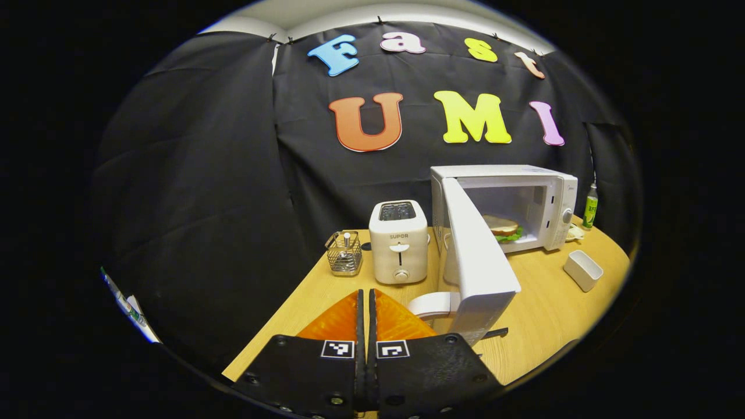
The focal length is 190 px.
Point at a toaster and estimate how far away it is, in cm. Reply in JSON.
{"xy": [399, 237], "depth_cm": 34.6}
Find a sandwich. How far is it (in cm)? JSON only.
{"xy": [505, 228], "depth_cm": 38.9}
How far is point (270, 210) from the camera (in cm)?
65.0
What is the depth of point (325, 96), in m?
0.643
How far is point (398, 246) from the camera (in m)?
0.348
